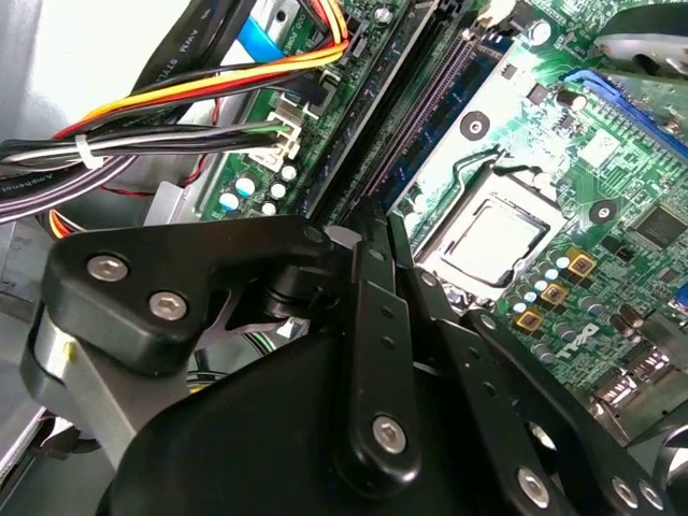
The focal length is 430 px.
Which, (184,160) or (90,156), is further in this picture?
(184,160)

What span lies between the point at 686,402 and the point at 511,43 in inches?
6.53

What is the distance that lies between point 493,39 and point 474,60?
11 mm

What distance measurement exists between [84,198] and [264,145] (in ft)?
0.347

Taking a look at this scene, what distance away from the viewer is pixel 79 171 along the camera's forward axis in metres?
0.122

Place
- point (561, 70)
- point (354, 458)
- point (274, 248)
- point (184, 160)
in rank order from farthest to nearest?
point (184, 160) → point (561, 70) → point (274, 248) → point (354, 458)

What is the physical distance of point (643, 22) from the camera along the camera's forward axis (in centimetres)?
11.8

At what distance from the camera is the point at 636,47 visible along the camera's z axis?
0.122 meters

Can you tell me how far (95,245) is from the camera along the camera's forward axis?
7.9 centimetres

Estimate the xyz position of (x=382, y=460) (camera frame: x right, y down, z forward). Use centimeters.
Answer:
(0.6, 3.0, 6.1)

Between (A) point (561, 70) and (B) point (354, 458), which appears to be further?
(A) point (561, 70)

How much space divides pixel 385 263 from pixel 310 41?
89 mm

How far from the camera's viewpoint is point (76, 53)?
0.170 metres

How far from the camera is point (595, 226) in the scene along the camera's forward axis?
0.194 metres

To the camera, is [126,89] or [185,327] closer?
[185,327]

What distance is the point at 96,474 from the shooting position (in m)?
0.210

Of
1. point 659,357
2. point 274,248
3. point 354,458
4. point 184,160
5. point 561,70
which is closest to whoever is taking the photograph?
point 354,458

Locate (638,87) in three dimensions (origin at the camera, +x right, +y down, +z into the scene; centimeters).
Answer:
(9.5, -5.4, 13.6)

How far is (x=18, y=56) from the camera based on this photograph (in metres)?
0.170

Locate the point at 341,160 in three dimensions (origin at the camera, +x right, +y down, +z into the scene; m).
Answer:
(0.000, -0.032, 0.145)

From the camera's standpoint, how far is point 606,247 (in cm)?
19.9

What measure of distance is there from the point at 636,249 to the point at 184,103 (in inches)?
8.12

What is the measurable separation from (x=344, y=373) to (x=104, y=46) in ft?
0.552
